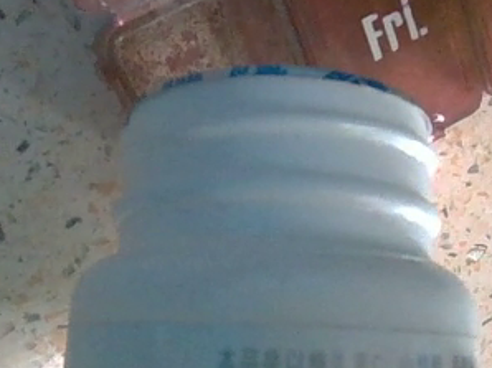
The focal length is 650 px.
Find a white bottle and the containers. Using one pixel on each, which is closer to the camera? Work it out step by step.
White bottle: pixel (278, 319), depth ≈ 5.6 cm
Containers: pixel (377, 5), depth ≈ 9.9 cm
Compare the depths: 5.6 < 9.9
Closer to the camera: white bottle
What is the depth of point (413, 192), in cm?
6.8
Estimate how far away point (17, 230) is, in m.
0.112
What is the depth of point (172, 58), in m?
0.094
